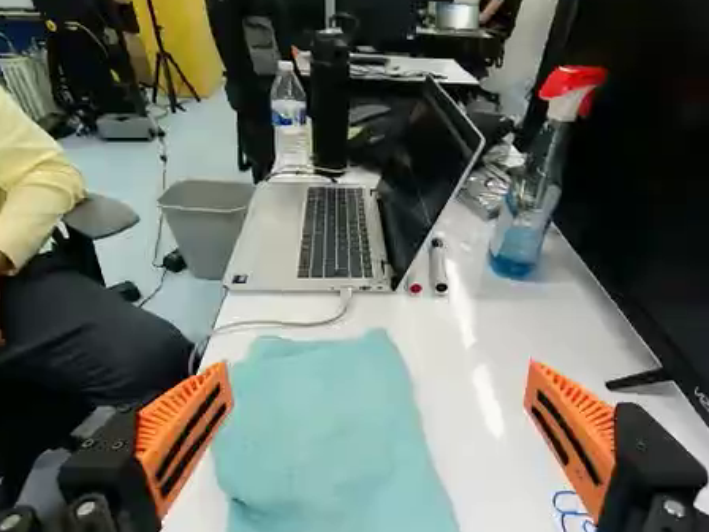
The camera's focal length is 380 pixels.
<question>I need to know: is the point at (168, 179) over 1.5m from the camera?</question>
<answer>Yes</answer>
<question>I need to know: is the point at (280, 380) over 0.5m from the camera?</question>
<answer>No</answer>
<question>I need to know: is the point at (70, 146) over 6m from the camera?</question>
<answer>No</answer>
